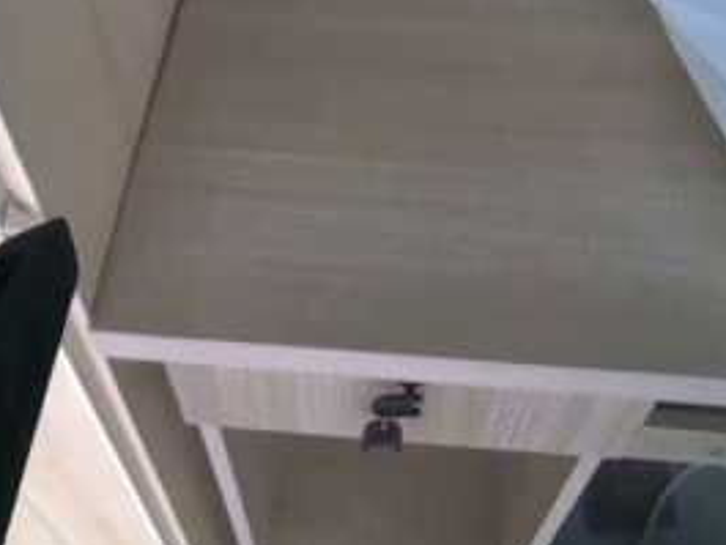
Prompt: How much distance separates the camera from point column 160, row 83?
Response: Approx. 58.4 cm.

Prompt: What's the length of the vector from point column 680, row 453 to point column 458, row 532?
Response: Approx. 48.2 cm.

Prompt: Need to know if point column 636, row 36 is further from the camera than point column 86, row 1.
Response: Yep.

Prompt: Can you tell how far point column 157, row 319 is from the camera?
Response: Approx. 48.8 cm.

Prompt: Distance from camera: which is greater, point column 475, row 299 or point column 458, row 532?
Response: Point column 458, row 532.

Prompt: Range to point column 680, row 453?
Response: Approx. 60.1 cm.

